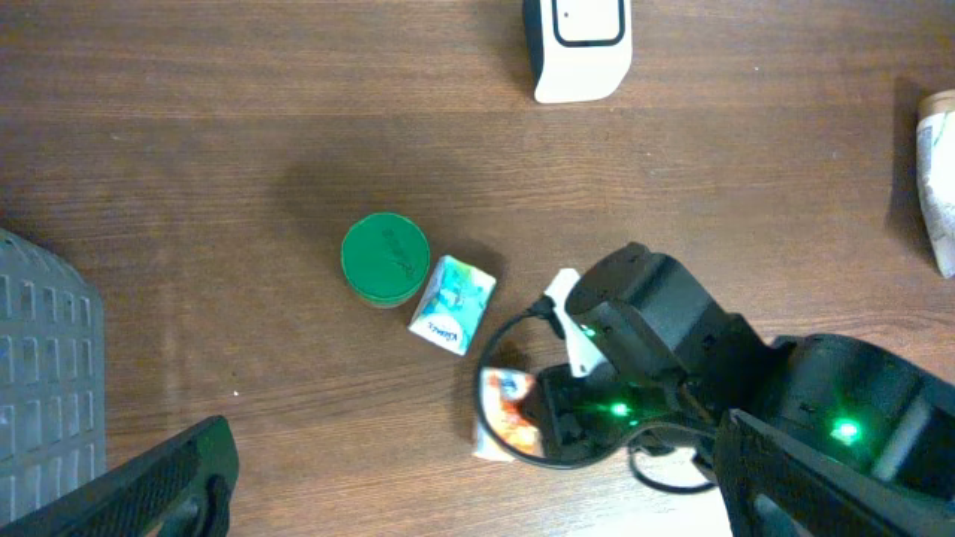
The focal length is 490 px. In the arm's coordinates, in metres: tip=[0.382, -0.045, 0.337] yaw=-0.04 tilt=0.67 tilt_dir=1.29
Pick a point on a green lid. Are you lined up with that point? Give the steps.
Green lid: pixel (385, 252)
Going straight down, the gripper lands at: (403, 380)
Error right in the image ≈ -0.020 m
Error up in the image ≈ 0.095 m
Image right, in the arm's axes = (cos(yaw), sin(yaw)) = (cos(-0.04), sin(-0.04)) = (0.999, -0.040)
Image up, in the arm's axes = (-sin(yaw), cos(yaw)) = (0.040, 0.999)
Move = error right × image right + error up × image up = -0.020 × (0.999, -0.040) + 0.095 × (0.040, 0.999) = (-0.016, 0.096) m
Target = tip + move = (0.382, -0.045) + (-0.016, 0.096) = (0.366, 0.051) m
Distance to move = √((-0.016)² + 0.096²) = 0.097 m
Lined up (within 0.02 m)? 0.097 ≥ 0.02, so no
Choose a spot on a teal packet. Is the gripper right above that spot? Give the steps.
Teal packet: pixel (458, 290)
Going straight down, the gripper lands at: (403, 380)
Error right in the image ≈ 0.044 m
Error up in the image ≈ 0.077 m
Image right, in the arm's axes = (cos(yaw), sin(yaw)) = (cos(-0.04), sin(-0.04)) = (0.999, -0.040)
Image up, in the arm's axes = (-sin(yaw), cos(yaw)) = (0.040, 0.999)
Move = error right × image right + error up × image up = 0.044 × (0.999, -0.040) + 0.077 × (0.040, 0.999) = (0.047, 0.075) m
Target = tip + move = (0.382, -0.045) + (0.047, 0.075) = (0.429, 0.030) m
Distance to move = √(0.047² + 0.075²) = 0.089 m
Lined up (within 0.02 m)? 0.089 ≥ 0.02, so no
